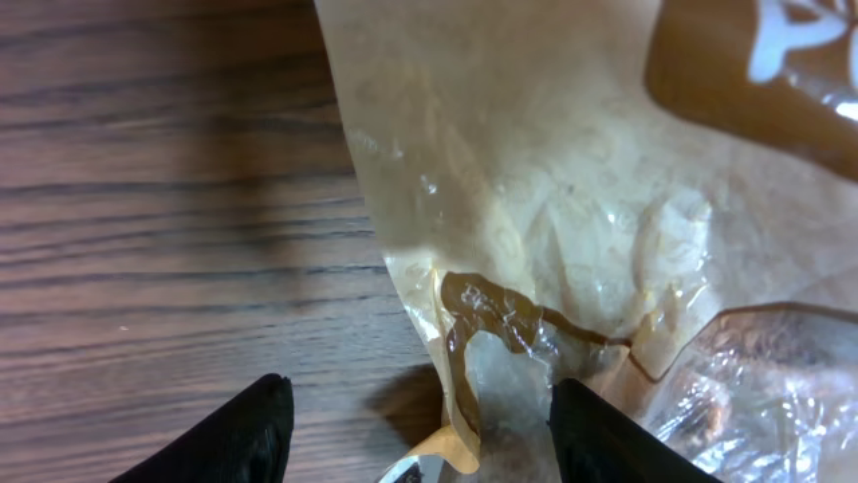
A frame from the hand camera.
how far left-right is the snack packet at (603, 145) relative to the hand right by 36 millimetres
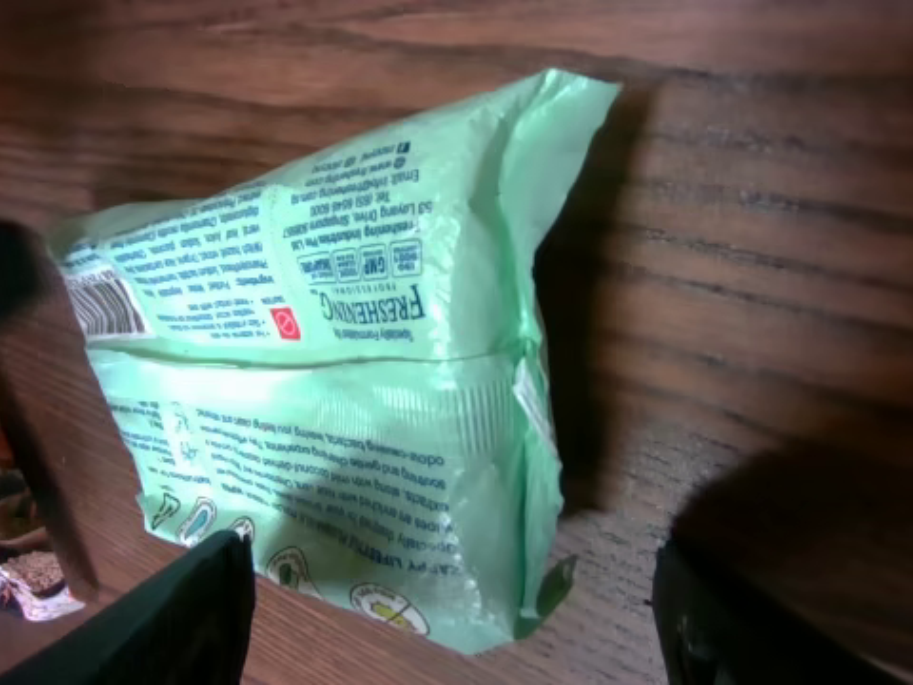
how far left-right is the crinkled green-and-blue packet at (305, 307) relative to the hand left by 22 millimetres
